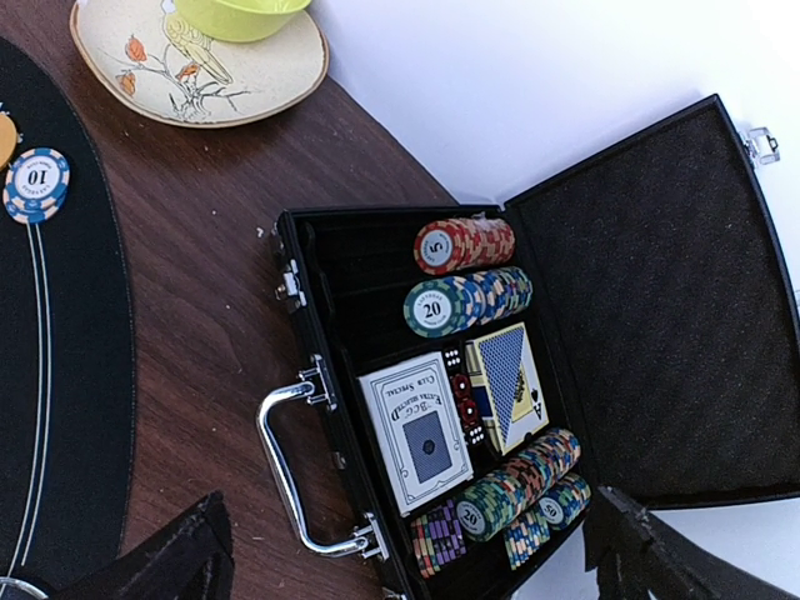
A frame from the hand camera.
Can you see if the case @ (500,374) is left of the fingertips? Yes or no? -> No.
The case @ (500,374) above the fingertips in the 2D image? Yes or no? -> Yes.
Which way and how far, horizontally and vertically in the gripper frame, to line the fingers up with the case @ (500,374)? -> Right: 0.068 m / down: 0.090 m.
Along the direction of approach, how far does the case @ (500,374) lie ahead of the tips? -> 0.198 m.
